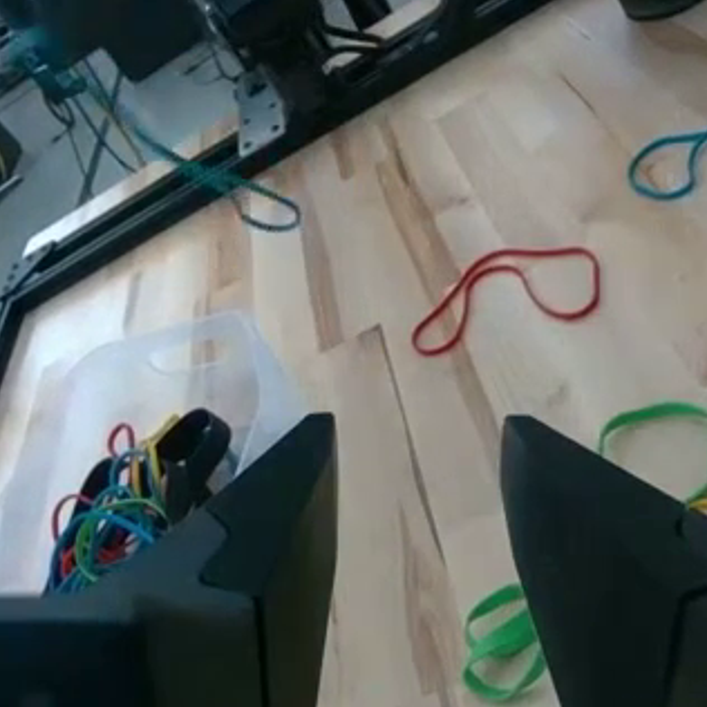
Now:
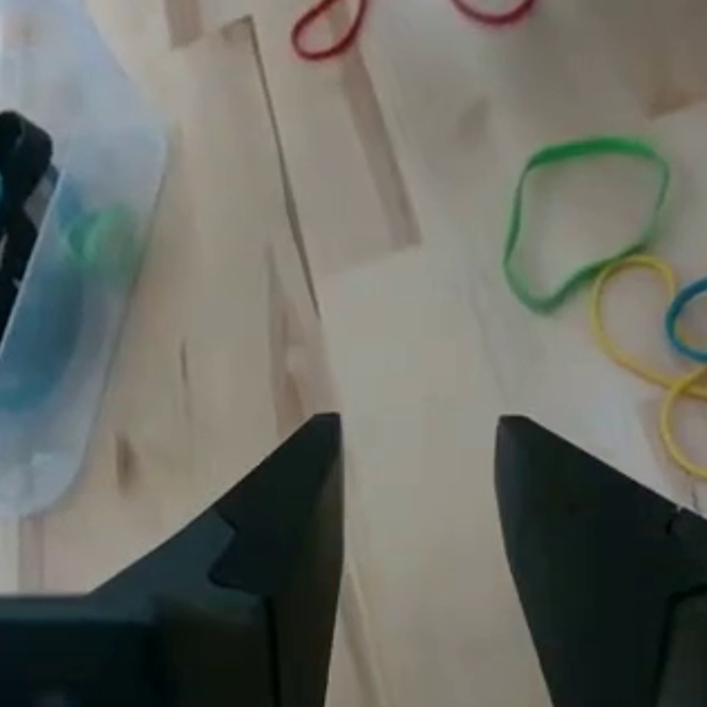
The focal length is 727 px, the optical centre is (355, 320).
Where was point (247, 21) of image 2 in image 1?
[377, 328]
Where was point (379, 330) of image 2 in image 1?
[493, 572]
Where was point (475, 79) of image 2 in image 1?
[557, 363]
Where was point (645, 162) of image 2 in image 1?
[702, 420]
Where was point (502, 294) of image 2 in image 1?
hidden
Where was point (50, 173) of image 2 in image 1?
[228, 454]
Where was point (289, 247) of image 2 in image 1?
[417, 505]
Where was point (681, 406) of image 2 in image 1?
out of view
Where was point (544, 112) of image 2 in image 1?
[615, 386]
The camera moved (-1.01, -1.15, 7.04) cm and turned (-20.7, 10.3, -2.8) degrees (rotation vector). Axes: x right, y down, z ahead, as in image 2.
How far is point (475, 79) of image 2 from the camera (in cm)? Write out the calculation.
Same point in image 1: (557, 363)
Lens distortion: small
With the camera's turn undone = (557, 363) rotated by (20.7, -10.3, 2.8) degrees = (430, 103)
Parallax in x = 430 - 475 = -45 px
Pixels from centre = 430 - 355 = 75 px
Depth = (focal length * move right - pixels from centre * move ahead) / parallax = (727 * (-1.01) - 75 * 7.04) / (-45) = (-734.27 - 528) / (-45) = -1262.27 / (-45) = 28.1 cm
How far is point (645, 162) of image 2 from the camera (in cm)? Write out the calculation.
Same point in image 1: (702, 420)
Lens distortion: small
With the camera's turn undone = (702, 420) rotated by (20.7, -10.3, 2.8) degrees = (556, 169)
Parallax in x = 556 - 645 = -89 px
Pixels from centre = 556 - 355 = 201 px
Depth = (focal length * move right - pixels from centre * move ahead) / parallax = (727 * (-1.01) - 201 * 7.04) / (-89) = (-734.27 - 1415.04) / (-89) = -2149.31 / (-89) = 24.1 cm
